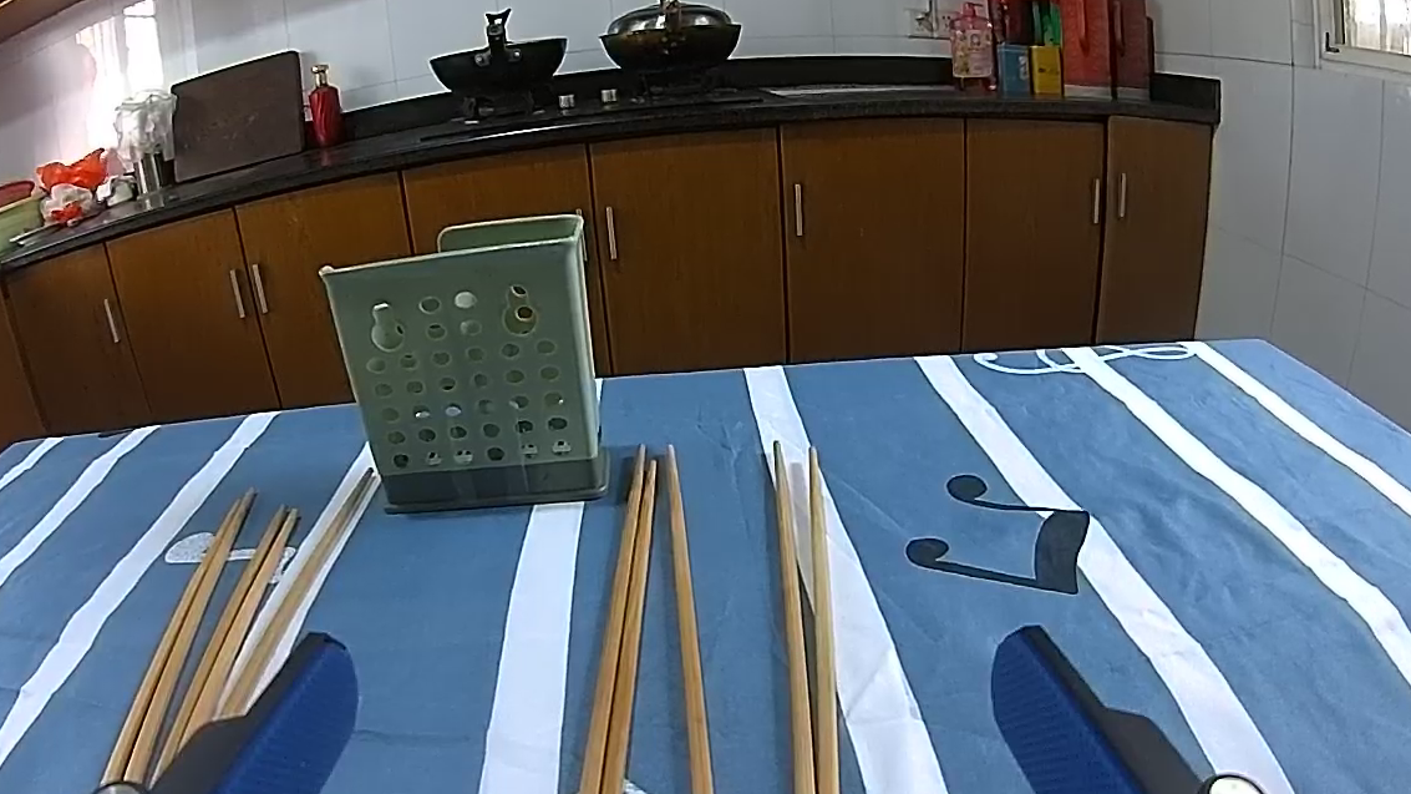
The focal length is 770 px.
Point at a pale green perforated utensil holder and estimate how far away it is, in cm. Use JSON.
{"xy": [463, 343], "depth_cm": 37.1}
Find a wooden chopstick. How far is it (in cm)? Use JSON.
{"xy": [622, 569], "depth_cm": 34.6}
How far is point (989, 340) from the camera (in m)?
1.69
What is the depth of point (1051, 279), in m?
1.63
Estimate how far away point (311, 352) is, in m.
1.52
